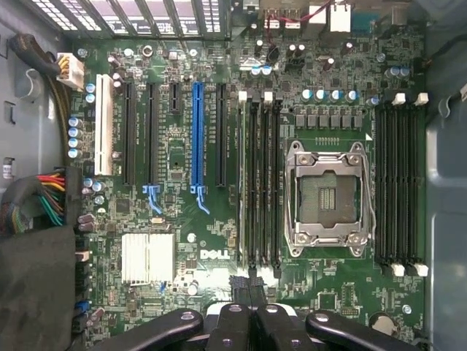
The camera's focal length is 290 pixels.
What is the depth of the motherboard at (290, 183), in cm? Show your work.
Physical size: about 30.4 cm
Endpoints: (83, 186), (423, 182)
Apparent size = sqrt((423 - 83)^2 + (186 - 182)^2) = 340 px
Depth = focal length * physical size / apparent size = 290 * 30.4 / 340 = 25.9 cm
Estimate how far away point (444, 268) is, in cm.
24.0
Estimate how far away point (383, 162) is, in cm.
25.8
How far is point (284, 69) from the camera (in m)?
0.260
